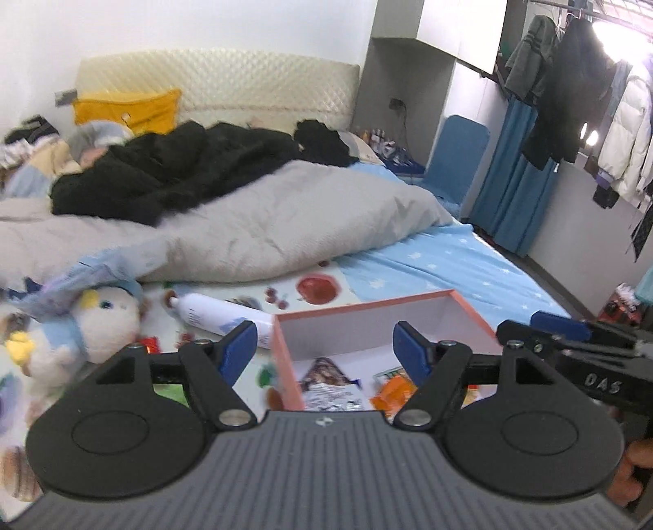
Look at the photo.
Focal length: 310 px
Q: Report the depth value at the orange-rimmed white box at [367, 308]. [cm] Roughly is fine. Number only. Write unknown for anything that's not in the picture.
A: 47
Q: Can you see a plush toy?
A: Yes.
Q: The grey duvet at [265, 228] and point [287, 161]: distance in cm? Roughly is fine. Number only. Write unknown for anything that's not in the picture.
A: 32
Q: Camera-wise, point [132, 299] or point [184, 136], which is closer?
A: point [132, 299]
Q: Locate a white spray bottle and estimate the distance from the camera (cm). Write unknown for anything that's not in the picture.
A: [220, 316], 48 centimeters
